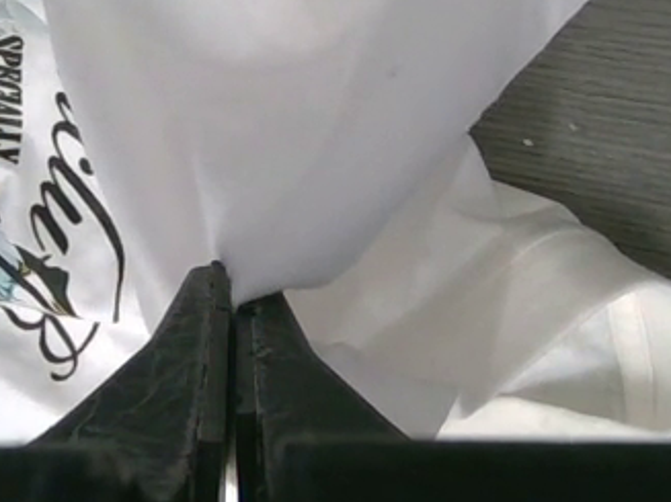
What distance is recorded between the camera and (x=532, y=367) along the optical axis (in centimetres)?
22.9

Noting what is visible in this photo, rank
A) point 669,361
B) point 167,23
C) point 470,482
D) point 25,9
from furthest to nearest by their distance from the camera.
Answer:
point 25,9 → point 669,361 → point 167,23 → point 470,482

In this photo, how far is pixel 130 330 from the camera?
0.953ft

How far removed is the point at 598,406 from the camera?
243 millimetres

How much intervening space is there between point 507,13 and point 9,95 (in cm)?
17.1

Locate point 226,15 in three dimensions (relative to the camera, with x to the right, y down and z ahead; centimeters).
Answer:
(-2.6, -5.6, 20.5)

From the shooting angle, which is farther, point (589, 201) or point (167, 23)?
point (589, 201)

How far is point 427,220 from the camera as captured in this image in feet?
0.75

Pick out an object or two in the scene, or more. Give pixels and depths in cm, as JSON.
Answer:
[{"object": "shirt", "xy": [302, 1], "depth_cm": 20.2}]

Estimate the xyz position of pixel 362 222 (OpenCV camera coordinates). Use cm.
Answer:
(0.4, -0.5, 14.7)

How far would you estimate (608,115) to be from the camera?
0.737 feet

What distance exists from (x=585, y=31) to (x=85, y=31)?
12.2cm

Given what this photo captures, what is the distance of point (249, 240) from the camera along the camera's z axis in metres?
0.14

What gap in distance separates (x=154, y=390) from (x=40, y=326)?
0.23 m

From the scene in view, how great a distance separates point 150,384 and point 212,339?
0.050ft

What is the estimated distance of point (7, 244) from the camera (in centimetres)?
28.3

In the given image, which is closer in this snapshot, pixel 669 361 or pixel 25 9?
pixel 669 361

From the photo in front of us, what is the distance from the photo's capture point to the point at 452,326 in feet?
0.78
